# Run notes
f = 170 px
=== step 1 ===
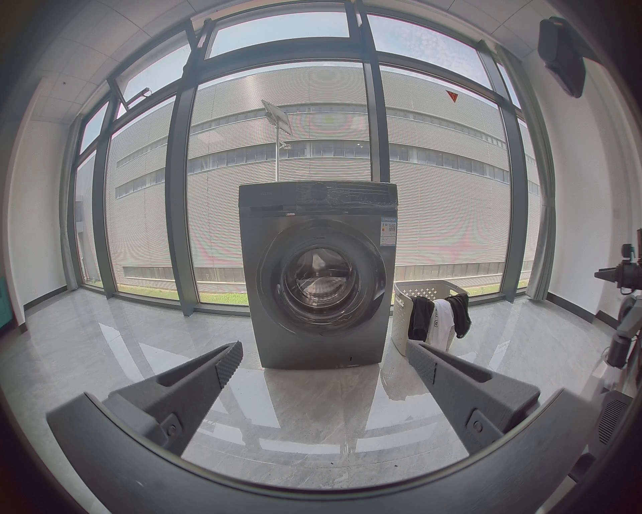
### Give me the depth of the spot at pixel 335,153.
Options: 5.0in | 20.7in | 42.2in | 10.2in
42.2in

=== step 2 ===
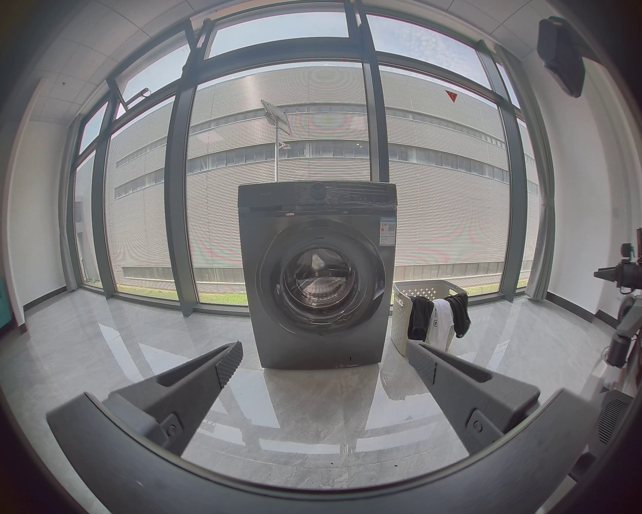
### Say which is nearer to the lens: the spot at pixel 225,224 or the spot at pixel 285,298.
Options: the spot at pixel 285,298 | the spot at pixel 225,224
the spot at pixel 285,298

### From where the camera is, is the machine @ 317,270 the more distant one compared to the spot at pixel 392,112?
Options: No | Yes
No

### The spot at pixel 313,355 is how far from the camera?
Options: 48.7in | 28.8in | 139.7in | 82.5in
28.8in

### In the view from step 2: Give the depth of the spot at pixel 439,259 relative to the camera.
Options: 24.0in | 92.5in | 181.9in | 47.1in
47.1in

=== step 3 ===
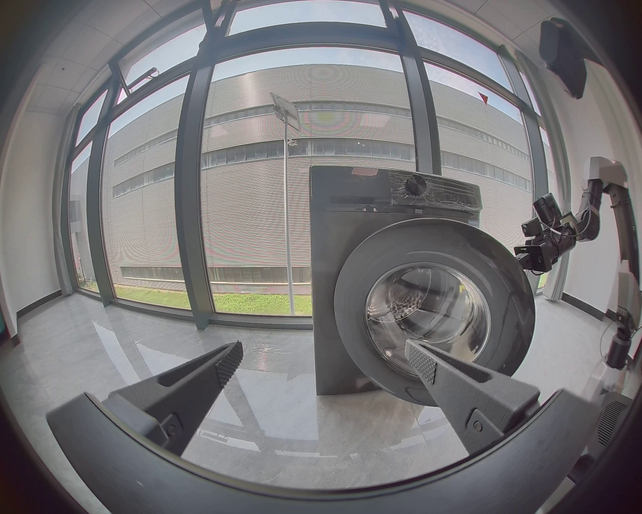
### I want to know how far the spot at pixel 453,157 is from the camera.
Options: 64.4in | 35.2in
35.2in

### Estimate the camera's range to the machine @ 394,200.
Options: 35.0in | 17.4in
17.4in

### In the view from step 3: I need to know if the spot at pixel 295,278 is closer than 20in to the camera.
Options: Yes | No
No

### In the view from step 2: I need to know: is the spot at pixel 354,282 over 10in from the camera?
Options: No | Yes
Yes

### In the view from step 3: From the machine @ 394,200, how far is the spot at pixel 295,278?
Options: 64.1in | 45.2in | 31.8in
31.8in

